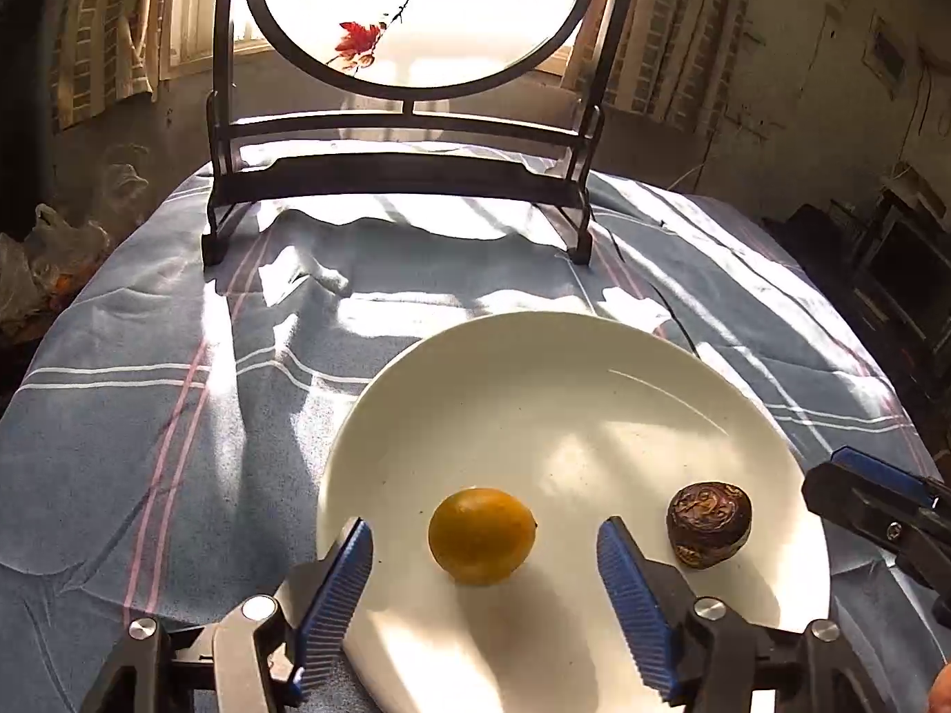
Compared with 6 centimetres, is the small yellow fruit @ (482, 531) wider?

no

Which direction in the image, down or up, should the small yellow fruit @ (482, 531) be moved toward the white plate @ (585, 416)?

up

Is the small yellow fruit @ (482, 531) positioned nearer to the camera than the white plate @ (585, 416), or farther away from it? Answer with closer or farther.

closer

